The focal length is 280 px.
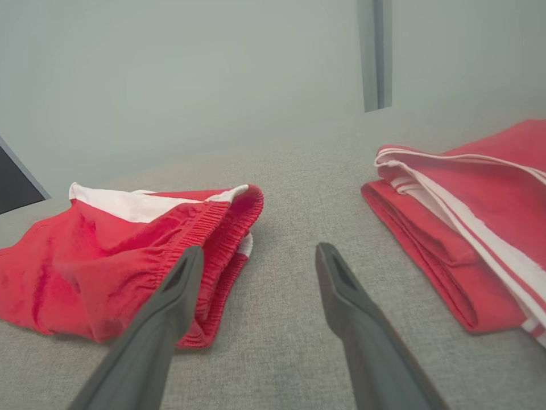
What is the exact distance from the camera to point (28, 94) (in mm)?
674

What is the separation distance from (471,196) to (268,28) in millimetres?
584

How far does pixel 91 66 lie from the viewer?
64.5cm

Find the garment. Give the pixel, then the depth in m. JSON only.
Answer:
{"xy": [90, 267], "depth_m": 0.154}

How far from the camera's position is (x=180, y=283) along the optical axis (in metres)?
0.09

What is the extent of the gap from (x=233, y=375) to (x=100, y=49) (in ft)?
2.47

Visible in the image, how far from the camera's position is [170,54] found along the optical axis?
642mm

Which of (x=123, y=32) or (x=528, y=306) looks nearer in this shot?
(x=528, y=306)

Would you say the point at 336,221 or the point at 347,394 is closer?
the point at 347,394

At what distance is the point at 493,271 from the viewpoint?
5.89 inches

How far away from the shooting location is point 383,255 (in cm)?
18.7

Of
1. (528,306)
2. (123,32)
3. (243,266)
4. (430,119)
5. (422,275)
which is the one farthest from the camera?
(123,32)

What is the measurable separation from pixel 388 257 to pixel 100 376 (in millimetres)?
172

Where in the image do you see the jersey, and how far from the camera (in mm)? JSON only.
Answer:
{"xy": [505, 228], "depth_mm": 166}

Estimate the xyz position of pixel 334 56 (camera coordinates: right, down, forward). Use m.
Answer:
(0.133, -0.327, 0.650)

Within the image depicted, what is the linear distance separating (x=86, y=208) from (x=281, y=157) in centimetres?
22.8

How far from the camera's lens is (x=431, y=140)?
268 millimetres

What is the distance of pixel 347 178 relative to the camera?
0.26 meters

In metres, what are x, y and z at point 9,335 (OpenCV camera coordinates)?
(-0.228, 0.112, 0.213)
